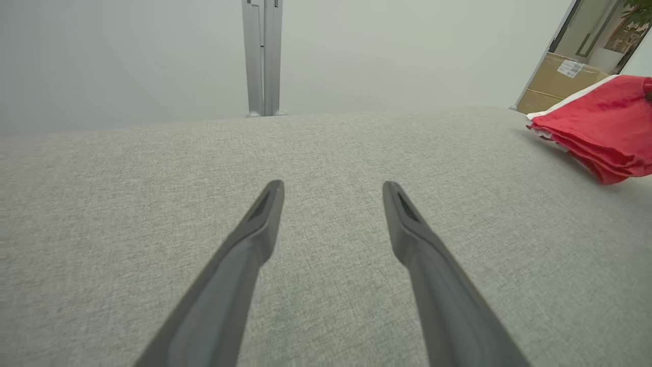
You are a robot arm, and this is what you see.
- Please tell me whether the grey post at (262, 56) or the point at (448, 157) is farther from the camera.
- The grey post at (262, 56).
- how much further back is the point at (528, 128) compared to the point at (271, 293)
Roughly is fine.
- Approx. 271 millimetres.
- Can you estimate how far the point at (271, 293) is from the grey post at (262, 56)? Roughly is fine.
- Approx. 537 millimetres.
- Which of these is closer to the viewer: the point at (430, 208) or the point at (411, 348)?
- The point at (411, 348).
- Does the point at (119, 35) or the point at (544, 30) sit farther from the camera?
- The point at (544, 30).
